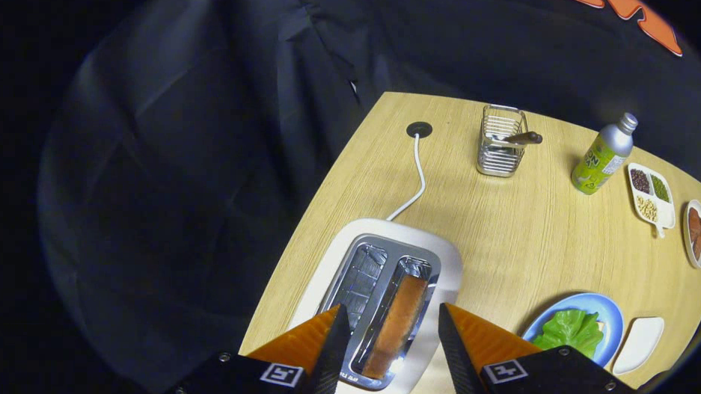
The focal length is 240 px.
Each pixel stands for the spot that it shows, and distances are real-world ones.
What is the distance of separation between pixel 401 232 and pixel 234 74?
71.5 cm

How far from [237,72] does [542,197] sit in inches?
33.49

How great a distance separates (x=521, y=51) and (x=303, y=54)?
65.4 cm

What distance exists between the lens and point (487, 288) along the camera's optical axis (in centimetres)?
29.5

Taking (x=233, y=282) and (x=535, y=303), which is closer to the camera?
(x=535, y=303)

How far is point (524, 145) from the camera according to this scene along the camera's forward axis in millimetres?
279

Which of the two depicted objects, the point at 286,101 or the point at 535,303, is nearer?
the point at 535,303

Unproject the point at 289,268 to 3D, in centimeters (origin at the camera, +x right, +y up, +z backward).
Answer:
(-11.9, -15.1, -43.9)

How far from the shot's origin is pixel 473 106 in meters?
0.51

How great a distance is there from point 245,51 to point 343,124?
51.0 centimetres

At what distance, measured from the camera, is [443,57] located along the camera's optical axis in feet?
1.89

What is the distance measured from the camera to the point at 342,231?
0.803ft

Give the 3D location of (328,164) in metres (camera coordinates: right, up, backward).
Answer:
(-0.095, 0.154, -0.997)

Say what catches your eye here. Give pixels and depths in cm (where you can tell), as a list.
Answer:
- blue plate (610, 319)
- leafy greens (570, 330): 17.9 cm
- toaster (380, 315): 18.2 cm
- small saucer (697, 232)
- desk (527, 243): 30.5 cm
- wire holder (497, 143)

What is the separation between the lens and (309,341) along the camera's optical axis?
0.10 meters

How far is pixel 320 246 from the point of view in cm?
43.9

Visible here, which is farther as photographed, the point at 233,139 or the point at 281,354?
the point at 233,139

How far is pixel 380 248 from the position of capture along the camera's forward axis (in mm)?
218
